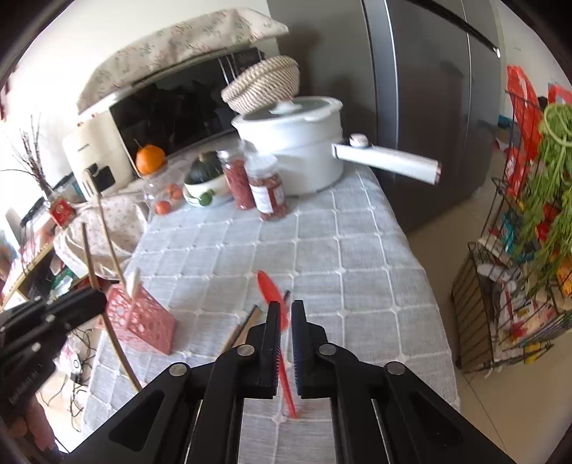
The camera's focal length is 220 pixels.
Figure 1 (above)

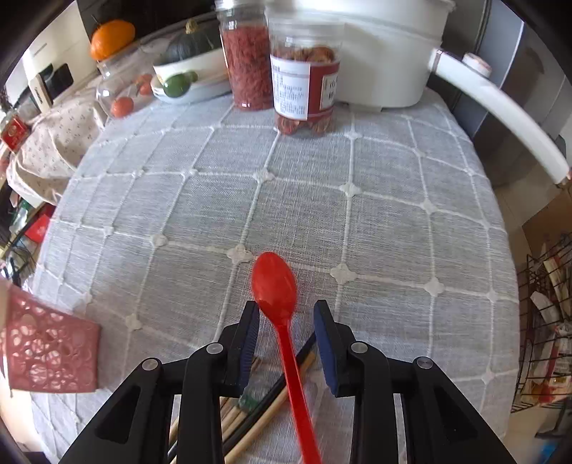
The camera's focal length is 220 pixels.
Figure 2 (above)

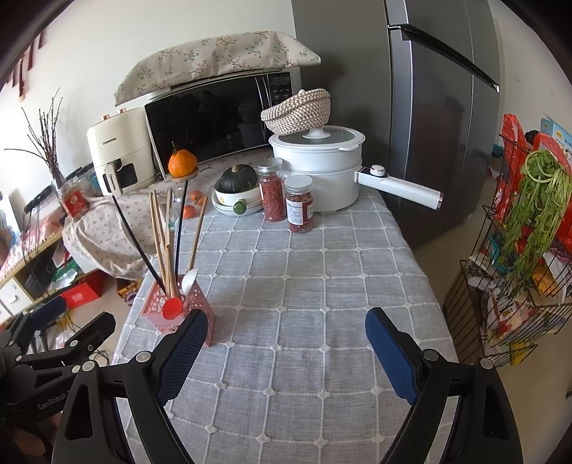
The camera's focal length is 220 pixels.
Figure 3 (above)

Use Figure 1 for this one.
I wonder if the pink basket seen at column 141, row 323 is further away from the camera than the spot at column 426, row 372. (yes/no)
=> yes
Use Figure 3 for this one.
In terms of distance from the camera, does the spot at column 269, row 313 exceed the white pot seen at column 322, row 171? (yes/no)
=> no
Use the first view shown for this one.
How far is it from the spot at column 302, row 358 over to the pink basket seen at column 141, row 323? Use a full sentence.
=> The real-world distance between the spot at column 302, row 358 and the pink basket seen at column 141, row 323 is approximately 256 millimeters.
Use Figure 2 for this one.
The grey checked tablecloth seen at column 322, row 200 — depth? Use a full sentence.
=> Relative to the camera, the grey checked tablecloth seen at column 322, row 200 sits at a depth of 164 millimeters.
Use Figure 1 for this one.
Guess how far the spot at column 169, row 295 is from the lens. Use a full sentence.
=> The distance between the camera and the spot at column 169, row 295 comes out to 348 millimeters.
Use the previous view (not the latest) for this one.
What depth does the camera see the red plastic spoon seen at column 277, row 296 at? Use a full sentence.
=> In camera coordinates, the red plastic spoon seen at column 277, row 296 has a depth of 115 millimeters.
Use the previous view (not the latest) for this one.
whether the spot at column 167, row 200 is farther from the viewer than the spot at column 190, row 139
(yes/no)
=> no
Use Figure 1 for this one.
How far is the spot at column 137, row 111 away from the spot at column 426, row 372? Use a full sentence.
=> The spot at column 426, row 372 lies at a distance from the spot at column 137, row 111 of about 790 millimeters.
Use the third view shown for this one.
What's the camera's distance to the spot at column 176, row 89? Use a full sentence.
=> Along the camera's viewing axis, the spot at column 176, row 89 is 424 millimeters out.
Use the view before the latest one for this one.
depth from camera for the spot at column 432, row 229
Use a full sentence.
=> The z-distance from the camera to the spot at column 432, row 229 is 151 millimeters.
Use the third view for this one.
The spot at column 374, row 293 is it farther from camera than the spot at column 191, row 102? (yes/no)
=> no
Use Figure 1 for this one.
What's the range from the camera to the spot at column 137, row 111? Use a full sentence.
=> In camera coordinates, the spot at column 137, row 111 has a depth of 395 millimeters.
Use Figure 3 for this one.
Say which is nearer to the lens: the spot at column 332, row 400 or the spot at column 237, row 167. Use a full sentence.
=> For the spot at column 332, row 400 versus the spot at column 237, row 167, closer to the camera is the spot at column 332, row 400.
